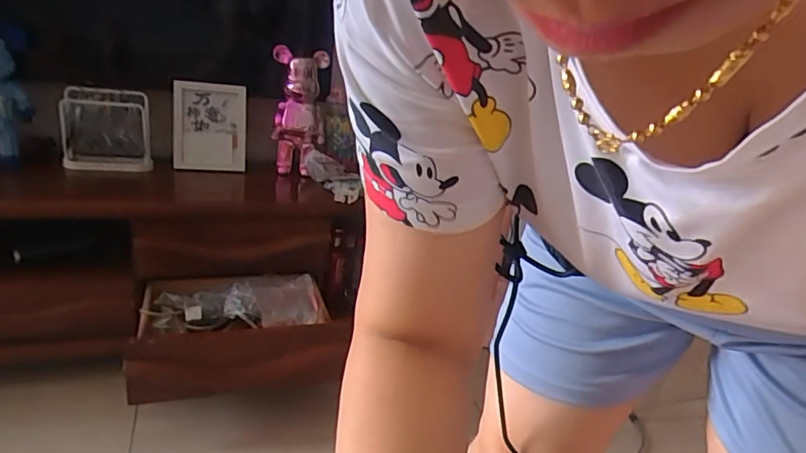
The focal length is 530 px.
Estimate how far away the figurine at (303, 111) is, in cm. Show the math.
Endpoints: (287, 46), (279, 174)
True span ~ 35.3 cm
Span in the image = sqrt((287 - 279)**2 + (174 - 46)**2) = 128 px
Distance from the camera = focal length * true span / span in the image = 530 * 35.3 / 128 = 146.2 cm
